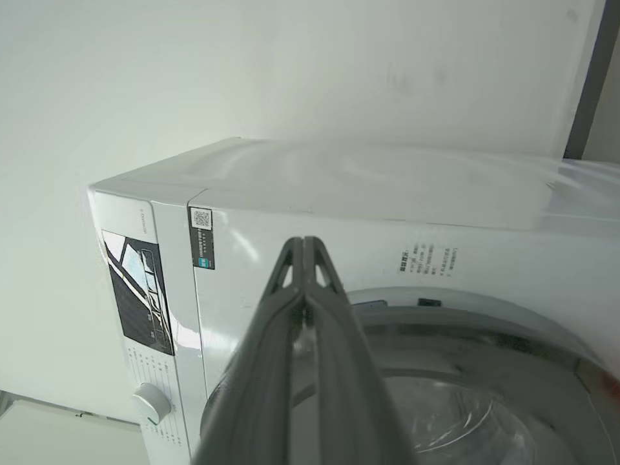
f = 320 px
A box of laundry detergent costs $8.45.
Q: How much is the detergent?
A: $8.45
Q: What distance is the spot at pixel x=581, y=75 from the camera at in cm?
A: roughly 71.5 centimetres
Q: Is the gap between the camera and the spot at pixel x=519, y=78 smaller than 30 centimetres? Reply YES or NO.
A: NO
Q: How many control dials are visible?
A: One
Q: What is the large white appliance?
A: A front-loading washing machine
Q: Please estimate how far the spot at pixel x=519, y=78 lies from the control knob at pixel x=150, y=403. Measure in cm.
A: roughly 97.0 centimetres
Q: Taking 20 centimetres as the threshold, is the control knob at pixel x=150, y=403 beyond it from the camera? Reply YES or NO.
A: YES
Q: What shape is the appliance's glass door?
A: Round
